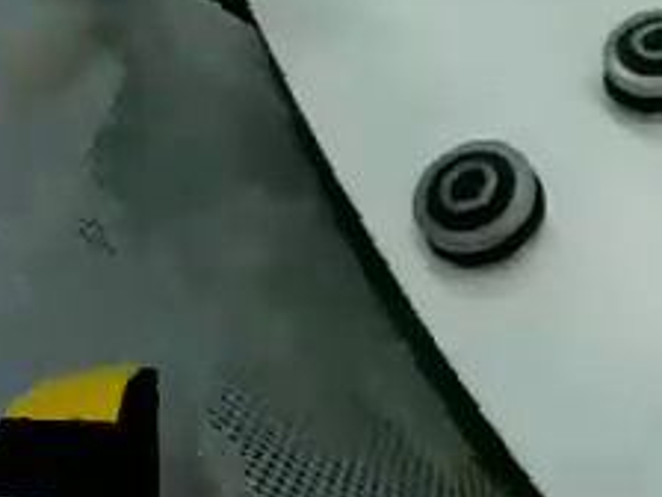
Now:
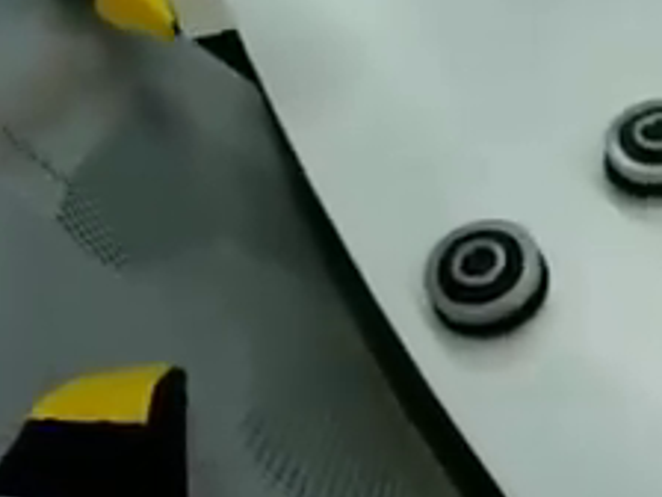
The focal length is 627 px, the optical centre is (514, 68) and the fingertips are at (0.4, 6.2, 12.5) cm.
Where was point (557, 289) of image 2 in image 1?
[553, 211]
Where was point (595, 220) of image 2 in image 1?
[593, 136]
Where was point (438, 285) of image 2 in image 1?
[428, 212]
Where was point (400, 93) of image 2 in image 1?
[389, 16]
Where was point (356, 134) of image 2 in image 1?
[349, 61]
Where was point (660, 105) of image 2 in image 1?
[661, 14]
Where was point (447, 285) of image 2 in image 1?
[437, 212]
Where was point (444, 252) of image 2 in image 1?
[434, 177]
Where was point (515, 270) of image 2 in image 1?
[507, 193]
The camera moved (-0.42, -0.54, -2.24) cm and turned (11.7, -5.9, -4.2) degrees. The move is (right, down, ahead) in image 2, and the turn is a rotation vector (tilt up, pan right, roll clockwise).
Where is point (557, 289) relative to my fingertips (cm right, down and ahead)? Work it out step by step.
Match in image 1: (553, 211)
Lens distortion: too large to triangulate
Depth by eye ≈ 21.4 cm
Right of the camera ≈ 1.5 cm
Down from the camera ≈ 7.9 cm
Offset = (right, down, depth) − fingertips = (1.5, 7.9, 21.4) − (0.4, 6.2, 12.5) = (1.1, 1.7, 8.9) cm
Is that point where the fingertips would close? no
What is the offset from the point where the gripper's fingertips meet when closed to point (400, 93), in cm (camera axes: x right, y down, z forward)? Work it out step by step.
Match in image 1: (389, 16)
Lens distortion: too large to triangulate
Depth by eye ≈ 31.8 cm
Right of the camera = (x − centre x) × depth ÷ focal length = (400 − 514) × 31.8 ÷ 627 = -5.8 cm
Down from the camera = (y − centre y) × depth ÷ focal length = (93 − 68) × 31.8 ÷ 627 = 1.3 cm
Offset = (right, down, depth) − fingertips = (-5.8, 1.3, 31.8) − (0.4, 6.2, 12.5) = (-6.2, -4.9, 19.3) cm
Is that point where the fingertips would close? no
